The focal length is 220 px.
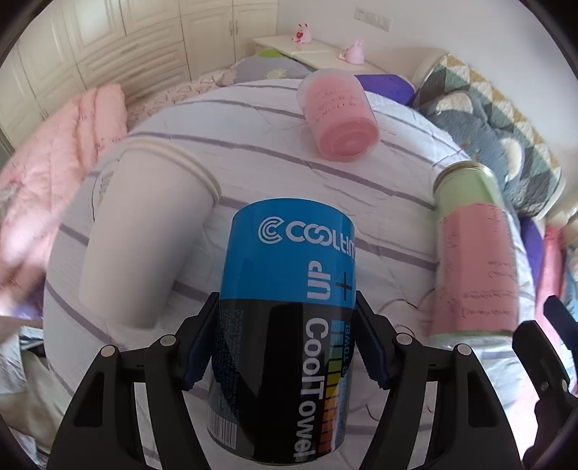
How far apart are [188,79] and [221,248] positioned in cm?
184.5

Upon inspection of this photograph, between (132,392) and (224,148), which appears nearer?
(132,392)

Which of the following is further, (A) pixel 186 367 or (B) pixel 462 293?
(B) pixel 462 293

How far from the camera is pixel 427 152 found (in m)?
0.20

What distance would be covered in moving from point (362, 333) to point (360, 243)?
0.252 feet

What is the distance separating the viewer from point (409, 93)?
610mm

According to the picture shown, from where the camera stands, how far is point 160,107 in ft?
2.97

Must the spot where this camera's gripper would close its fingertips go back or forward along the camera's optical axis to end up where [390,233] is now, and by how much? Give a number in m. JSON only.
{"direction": "forward", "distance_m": 0.026}

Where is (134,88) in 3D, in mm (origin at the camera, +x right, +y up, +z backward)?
(-1096, 1093, -1058)

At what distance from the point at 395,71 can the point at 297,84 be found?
104.7 centimetres

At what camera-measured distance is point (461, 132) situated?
47.1 centimetres

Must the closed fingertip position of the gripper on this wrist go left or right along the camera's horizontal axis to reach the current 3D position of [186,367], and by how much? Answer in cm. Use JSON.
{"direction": "left", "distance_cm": 3.4}

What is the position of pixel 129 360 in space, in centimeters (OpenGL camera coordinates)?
(-6.0, -4.8, -6.1)

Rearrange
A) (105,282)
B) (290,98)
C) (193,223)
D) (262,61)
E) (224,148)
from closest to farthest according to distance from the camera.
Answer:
(105,282) → (193,223) → (224,148) → (290,98) → (262,61)

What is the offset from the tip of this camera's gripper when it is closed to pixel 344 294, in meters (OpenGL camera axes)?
(0.024, 0.013, 0.047)

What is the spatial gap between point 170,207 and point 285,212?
5.9 cm

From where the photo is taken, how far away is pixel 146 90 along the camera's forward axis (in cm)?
114.5

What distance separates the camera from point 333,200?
16.4cm

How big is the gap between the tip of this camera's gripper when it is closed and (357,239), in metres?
0.07

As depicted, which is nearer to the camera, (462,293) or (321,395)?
(321,395)

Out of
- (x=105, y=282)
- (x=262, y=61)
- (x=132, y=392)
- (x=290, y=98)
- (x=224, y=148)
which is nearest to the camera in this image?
(x=132, y=392)

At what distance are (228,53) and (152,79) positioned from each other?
2.062 ft

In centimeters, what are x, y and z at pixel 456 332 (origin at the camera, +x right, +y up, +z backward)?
(9.3, -5.1, -8.6)

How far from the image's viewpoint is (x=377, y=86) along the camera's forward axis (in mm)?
549

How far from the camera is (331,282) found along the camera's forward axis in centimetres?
8.1

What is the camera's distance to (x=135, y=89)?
3.515ft

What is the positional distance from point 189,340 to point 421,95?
97.9cm
